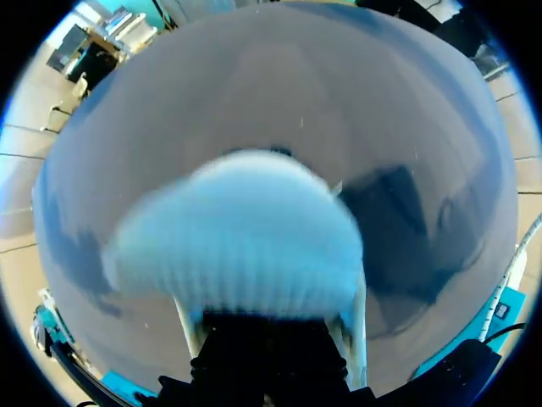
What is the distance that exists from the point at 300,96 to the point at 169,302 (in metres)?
0.23

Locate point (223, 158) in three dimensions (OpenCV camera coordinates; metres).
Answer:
(-0.036, -0.038, 0.133)

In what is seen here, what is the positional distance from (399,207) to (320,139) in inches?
3.56

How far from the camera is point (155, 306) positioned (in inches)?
5.65

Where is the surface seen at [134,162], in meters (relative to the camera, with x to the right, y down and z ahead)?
(-0.137, -0.046, 0.139)

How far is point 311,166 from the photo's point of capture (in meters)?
0.13

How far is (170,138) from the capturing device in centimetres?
13.6

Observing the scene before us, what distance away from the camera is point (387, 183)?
0.417ft

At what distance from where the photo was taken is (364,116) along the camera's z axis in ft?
0.42

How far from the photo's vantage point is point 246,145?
133mm

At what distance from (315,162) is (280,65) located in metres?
0.10

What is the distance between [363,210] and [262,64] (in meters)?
0.16

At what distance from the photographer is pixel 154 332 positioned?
5.75 inches

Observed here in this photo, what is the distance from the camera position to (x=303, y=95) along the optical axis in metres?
0.13

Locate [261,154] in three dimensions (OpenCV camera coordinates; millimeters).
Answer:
(-6, -40, 131)

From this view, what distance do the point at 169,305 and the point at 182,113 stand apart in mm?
189

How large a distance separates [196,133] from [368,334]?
0.26m

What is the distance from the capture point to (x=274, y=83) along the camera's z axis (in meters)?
0.13
